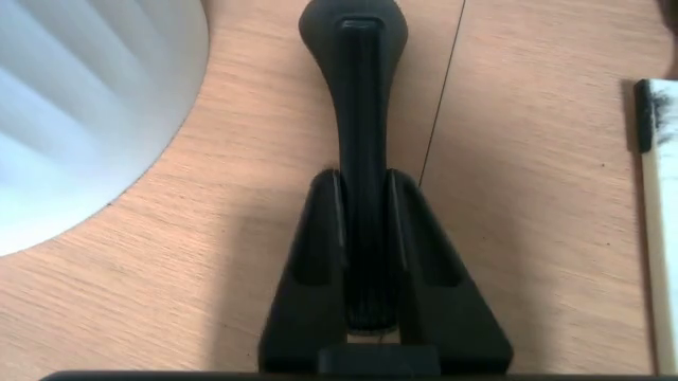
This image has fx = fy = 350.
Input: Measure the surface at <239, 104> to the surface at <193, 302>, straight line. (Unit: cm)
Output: It comes to 9.2 cm.
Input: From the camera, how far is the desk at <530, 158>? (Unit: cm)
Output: Looks like 15.8 cm.
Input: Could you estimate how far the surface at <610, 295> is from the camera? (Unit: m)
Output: The camera is 0.132 m from the surface at <610, 295>.
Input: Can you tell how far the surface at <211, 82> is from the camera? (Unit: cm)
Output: Estimated at 17.2 cm.
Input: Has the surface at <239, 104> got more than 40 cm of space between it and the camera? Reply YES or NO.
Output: NO
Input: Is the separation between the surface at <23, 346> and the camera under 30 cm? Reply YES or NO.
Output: YES
